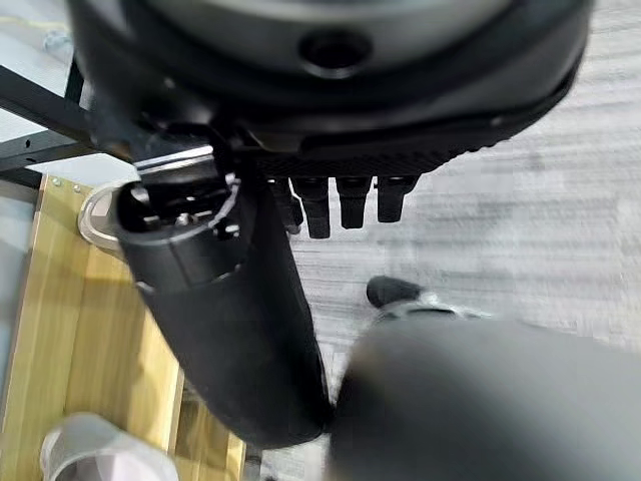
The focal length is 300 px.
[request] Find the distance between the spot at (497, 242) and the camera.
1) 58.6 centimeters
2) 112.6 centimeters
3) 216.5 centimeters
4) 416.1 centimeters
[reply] 1
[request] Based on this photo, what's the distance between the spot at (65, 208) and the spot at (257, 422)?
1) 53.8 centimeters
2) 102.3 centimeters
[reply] 1
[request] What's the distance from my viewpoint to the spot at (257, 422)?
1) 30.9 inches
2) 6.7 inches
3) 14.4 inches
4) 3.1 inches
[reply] 4
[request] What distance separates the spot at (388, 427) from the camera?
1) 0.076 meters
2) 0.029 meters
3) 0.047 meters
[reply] 1
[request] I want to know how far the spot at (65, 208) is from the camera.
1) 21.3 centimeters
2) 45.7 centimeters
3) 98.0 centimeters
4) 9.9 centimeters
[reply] 2
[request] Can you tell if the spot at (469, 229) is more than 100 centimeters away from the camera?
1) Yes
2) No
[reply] 2
